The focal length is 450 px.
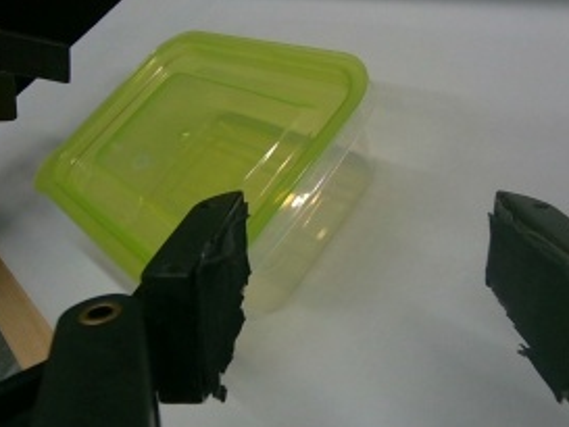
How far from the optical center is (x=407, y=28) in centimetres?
24.2

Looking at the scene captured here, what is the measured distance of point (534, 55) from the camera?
0.19 m

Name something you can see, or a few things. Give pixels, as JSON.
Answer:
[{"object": "container", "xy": [203, 142]}]

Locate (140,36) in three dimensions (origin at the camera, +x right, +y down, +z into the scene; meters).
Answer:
(-0.124, -0.155, 0.404)

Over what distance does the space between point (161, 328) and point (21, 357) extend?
0.22 meters

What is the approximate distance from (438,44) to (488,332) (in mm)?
151

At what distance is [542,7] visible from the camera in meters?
0.20

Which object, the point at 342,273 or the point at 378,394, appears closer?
the point at 378,394

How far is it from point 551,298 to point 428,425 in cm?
7.9

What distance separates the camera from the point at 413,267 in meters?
0.17

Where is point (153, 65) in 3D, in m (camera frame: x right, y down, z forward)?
(-0.069, -0.079, 0.247)

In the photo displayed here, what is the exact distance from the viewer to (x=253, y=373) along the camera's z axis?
177mm

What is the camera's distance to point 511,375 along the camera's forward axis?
131mm

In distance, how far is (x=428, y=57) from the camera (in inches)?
8.72

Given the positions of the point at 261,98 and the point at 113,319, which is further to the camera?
the point at 261,98

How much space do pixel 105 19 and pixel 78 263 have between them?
0.30m

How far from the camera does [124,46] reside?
1.333 feet

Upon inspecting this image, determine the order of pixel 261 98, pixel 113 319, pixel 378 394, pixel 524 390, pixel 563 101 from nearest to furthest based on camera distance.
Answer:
1. pixel 113 319
2. pixel 524 390
3. pixel 378 394
4. pixel 563 101
5. pixel 261 98
